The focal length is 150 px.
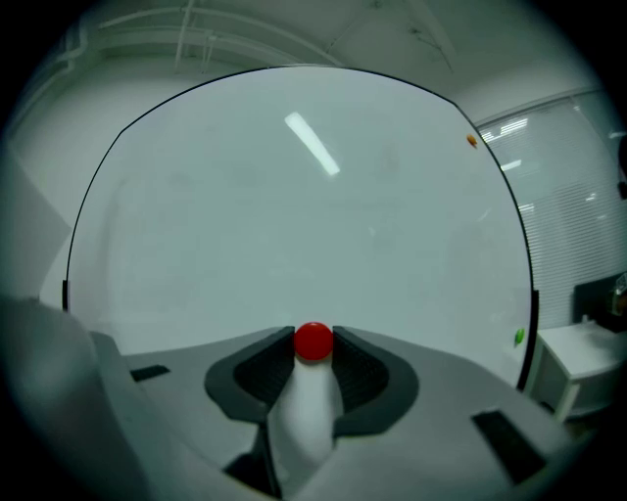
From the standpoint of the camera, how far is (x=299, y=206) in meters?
0.130

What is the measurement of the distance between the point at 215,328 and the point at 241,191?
0.131 m

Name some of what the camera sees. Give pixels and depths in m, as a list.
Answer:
- whiteboard (295, 214): 0.129 m
- red magnet (313, 341): 0.101 m

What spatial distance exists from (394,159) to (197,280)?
9.74 inches

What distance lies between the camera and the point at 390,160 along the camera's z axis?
0.481ft

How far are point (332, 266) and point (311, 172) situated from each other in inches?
3.78

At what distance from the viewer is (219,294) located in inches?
4.44

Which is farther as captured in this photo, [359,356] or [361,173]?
[361,173]

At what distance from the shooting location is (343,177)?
0.139 metres

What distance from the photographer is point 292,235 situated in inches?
4.92

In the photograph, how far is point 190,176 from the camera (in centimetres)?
13.6

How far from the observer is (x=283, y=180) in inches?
5.35

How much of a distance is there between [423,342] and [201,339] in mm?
207

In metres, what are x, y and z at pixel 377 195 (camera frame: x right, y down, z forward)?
(0.063, -0.057, 0.136)

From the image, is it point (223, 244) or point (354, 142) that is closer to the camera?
point (223, 244)

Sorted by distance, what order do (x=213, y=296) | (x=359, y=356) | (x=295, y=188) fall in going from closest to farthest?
(x=359, y=356), (x=213, y=296), (x=295, y=188)

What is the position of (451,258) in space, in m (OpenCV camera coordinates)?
(0.147, 0.007, 0.125)

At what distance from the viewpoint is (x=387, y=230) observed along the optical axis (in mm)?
129
